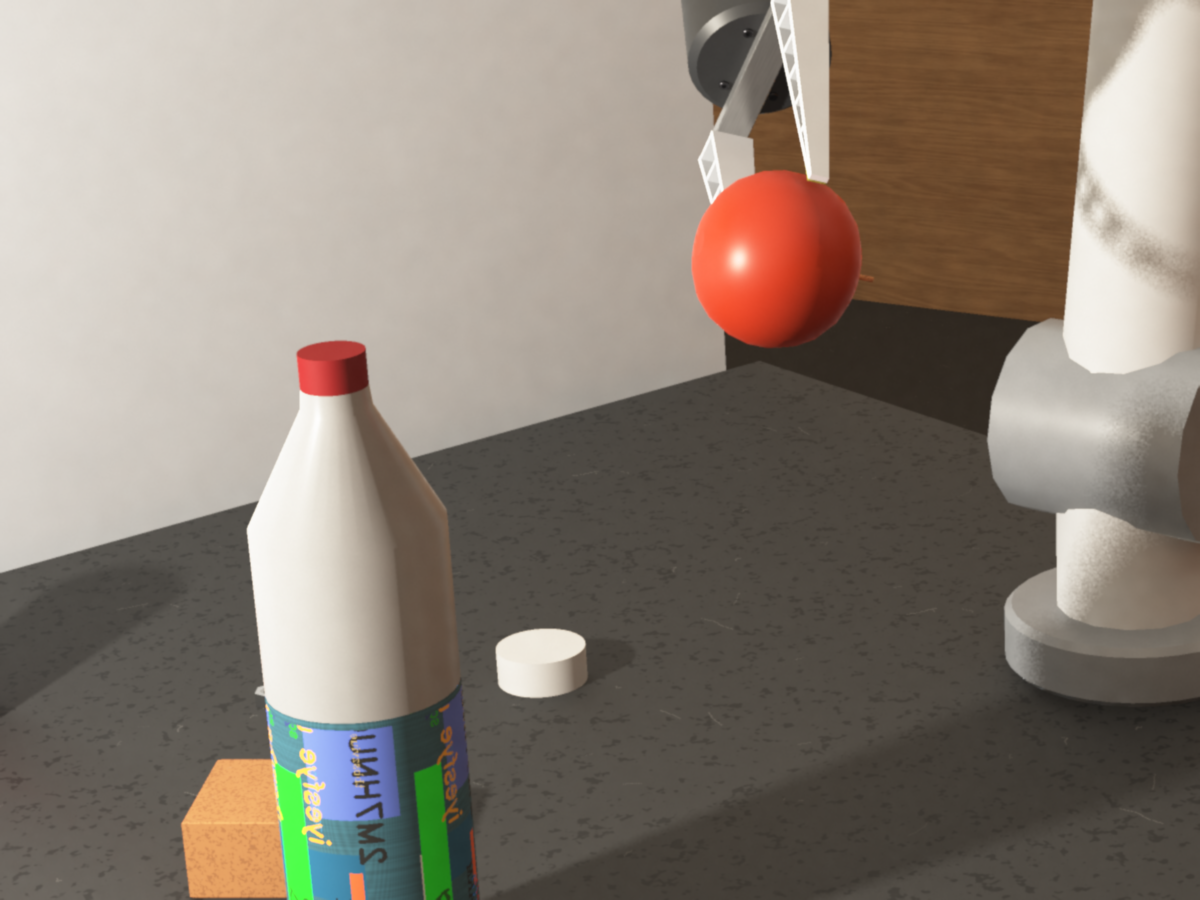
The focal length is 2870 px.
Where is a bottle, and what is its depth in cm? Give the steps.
Pixel: (360, 653)
Endpoints: (258, 632), (455, 615)
Size in pixels = sqrt((455 - 258)^2 + (632 - 615)^2) = 198 px
Real size: about 8.7 cm
Depth = focal length * real size / size in pixels = 2870 * 8.7 / 198 = 126.1 cm
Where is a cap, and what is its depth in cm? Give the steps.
Pixel: (541, 663)
Endpoints: (497, 666), (585, 660)
Size in pixels = sqrt((585 - 497)^2 + (666 - 660)^2) = 88 px
Real size: about 5.1 cm
Depth = focal length * real size / size in pixels = 2870 * 5.1 / 88 = 166.3 cm
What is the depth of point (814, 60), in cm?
133.0
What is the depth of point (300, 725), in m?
1.256
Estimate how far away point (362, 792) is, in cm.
125.8
